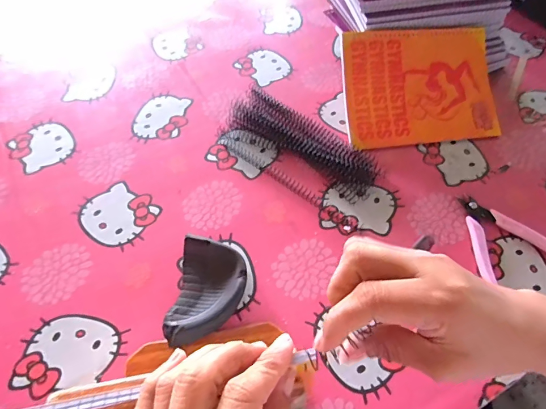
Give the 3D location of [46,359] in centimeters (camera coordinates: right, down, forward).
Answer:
(-20.5, 14.0, 36.1)

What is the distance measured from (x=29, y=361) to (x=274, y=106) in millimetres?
378

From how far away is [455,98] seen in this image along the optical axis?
46.9 centimetres

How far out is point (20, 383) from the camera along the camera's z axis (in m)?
0.35

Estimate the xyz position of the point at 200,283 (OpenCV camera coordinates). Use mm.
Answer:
(-70, 76, 375)

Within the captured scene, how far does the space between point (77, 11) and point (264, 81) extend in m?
0.40

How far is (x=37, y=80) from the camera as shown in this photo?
563 mm

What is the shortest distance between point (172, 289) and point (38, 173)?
239 millimetres

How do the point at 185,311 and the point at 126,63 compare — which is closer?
the point at 185,311

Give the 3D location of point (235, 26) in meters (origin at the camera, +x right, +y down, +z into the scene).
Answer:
(-0.062, -0.300, 0.618)

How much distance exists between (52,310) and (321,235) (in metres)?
0.28

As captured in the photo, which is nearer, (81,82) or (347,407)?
(347,407)

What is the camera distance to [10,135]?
506mm

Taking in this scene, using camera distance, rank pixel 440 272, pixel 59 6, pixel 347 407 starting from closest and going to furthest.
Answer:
pixel 440 272
pixel 347 407
pixel 59 6

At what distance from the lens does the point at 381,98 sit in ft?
1.53

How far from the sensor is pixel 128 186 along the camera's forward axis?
1.493ft

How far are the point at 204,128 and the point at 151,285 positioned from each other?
21.3 centimetres

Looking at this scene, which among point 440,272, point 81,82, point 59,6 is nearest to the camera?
point 440,272

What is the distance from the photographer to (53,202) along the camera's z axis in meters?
0.45

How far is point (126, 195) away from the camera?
1.475 ft

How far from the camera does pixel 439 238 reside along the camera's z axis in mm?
399

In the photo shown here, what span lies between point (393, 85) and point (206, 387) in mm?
420

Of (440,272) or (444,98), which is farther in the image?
(444,98)
